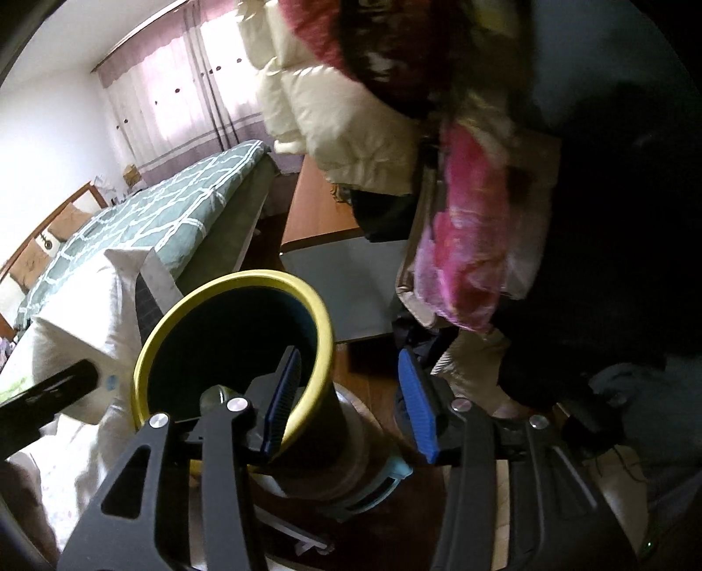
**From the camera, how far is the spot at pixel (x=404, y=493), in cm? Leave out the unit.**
58.8

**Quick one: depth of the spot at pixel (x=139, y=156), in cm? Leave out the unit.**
231.0

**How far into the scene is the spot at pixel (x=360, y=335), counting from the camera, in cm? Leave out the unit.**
81.6

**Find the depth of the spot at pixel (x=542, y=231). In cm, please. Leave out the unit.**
12.2

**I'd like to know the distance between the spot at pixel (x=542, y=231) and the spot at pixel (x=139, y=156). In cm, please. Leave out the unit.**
384.1

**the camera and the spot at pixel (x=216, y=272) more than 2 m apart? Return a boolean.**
False

